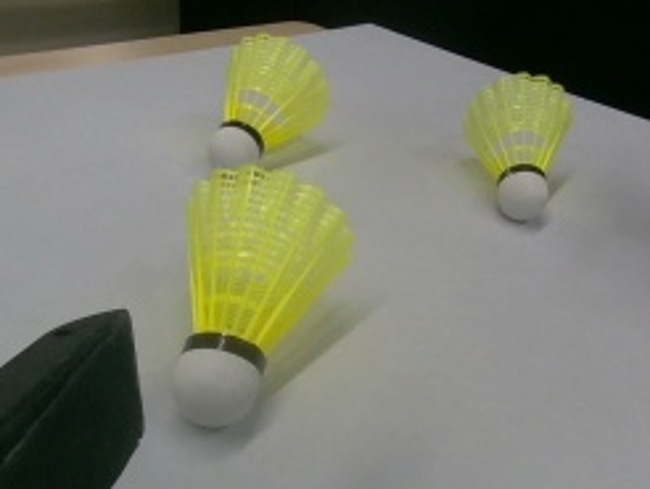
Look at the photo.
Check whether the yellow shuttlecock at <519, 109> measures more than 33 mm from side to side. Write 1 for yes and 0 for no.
1
